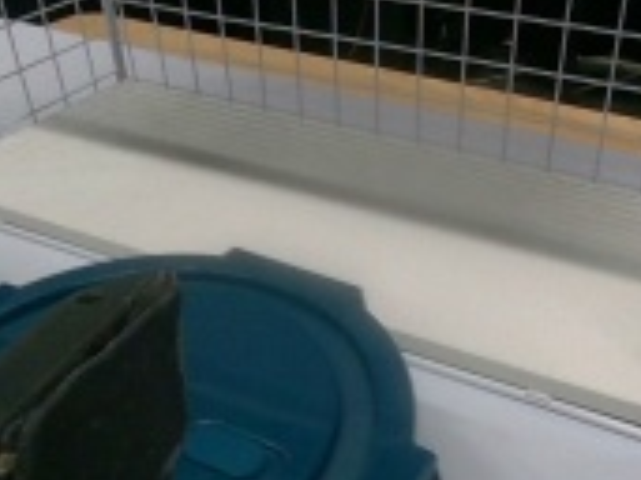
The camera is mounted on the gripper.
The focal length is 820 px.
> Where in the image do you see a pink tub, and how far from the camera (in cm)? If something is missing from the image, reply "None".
None
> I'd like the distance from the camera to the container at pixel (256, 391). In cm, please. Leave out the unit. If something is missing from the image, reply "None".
21.8
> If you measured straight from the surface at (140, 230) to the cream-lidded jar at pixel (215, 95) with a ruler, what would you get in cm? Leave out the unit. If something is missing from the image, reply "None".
None
